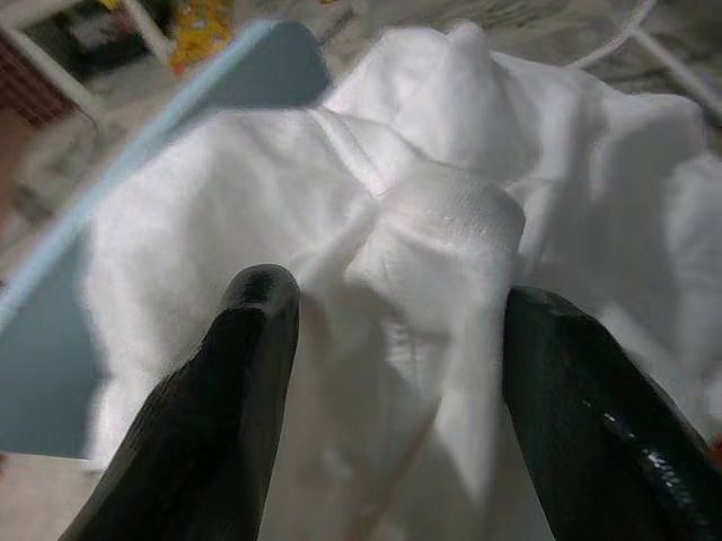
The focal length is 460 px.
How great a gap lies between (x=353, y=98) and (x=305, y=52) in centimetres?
25.8

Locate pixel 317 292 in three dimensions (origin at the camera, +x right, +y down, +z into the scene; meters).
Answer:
(-0.011, 0.005, 0.107)

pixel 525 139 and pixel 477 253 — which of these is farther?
pixel 525 139

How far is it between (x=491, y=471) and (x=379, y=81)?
11.9cm

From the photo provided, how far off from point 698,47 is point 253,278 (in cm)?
130.7

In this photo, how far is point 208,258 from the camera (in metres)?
0.116

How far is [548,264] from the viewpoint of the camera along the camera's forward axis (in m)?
0.105

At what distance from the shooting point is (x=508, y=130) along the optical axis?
0.141m

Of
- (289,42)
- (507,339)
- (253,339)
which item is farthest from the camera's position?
(289,42)

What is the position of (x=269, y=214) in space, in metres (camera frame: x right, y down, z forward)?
(-0.026, -0.015, 0.123)

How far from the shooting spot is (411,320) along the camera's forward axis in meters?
0.101

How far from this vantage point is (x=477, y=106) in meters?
0.138

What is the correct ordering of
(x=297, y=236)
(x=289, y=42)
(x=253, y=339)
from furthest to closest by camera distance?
(x=289, y=42) → (x=297, y=236) → (x=253, y=339)

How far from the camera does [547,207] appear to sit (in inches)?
4.92

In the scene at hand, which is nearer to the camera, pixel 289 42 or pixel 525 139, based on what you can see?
pixel 525 139

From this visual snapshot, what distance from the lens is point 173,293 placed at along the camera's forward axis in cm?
11.1

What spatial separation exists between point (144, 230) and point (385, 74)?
89mm

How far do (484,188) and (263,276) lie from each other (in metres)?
0.049

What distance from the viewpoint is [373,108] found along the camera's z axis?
14.6cm

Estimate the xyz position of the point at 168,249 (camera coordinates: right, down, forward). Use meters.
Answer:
(-0.048, -0.005, 0.113)

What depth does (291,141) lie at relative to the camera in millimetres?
132

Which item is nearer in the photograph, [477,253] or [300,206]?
[477,253]

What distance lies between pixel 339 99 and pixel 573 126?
81 millimetres
